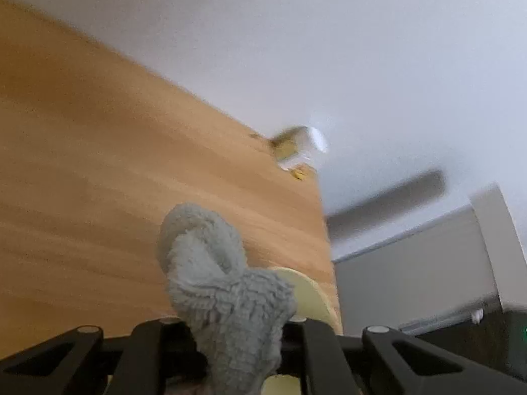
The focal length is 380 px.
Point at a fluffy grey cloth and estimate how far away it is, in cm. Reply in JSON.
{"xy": [234, 309], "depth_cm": 9.5}
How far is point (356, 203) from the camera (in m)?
0.765
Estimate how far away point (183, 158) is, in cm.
40.4
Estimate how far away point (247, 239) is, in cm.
43.5
